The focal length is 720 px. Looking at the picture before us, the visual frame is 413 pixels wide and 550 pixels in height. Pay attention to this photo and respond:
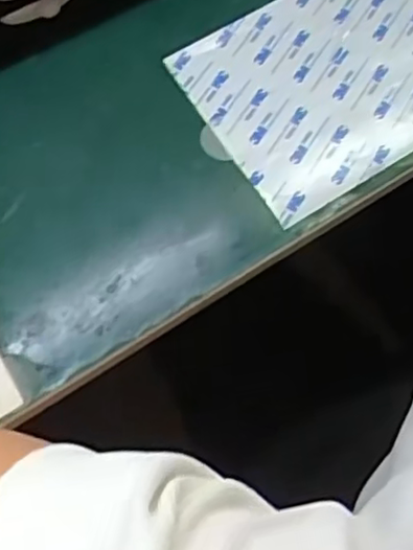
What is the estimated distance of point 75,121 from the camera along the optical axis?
443 millimetres

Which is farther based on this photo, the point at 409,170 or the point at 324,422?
the point at 324,422

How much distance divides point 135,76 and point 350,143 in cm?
14.0

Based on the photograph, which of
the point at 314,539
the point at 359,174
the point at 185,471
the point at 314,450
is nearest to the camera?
the point at 314,539

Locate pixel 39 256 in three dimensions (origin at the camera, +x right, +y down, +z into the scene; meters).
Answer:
(-0.095, -0.011, 0.415)

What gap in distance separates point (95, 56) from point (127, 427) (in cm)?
27.6

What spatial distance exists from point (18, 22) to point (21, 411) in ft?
0.79

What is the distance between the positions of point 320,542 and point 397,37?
14.35 inches

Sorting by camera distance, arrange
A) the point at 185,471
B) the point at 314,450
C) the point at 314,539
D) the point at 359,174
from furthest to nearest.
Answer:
the point at 314,450 > the point at 359,174 > the point at 185,471 > the point at 314,539

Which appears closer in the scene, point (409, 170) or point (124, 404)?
point (409, 170)

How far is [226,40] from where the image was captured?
0.45 meters

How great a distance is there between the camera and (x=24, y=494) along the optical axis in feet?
0.57

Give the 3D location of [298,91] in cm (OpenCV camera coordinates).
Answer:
(5.7, -11.3, 43.6)

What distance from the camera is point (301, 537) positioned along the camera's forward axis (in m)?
0.16

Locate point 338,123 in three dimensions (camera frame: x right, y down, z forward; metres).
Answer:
(0.079, -0.091, 0.426)

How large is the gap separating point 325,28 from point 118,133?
0.15 m

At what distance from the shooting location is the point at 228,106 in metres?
0.44

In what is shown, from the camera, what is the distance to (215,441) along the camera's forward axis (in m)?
0.56

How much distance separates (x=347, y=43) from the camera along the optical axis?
445 millimetres

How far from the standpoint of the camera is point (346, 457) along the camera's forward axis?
1.760 feet

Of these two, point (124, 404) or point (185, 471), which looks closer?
point (185, 471)

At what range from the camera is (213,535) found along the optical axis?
162mm

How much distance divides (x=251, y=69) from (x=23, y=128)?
0.14 metres
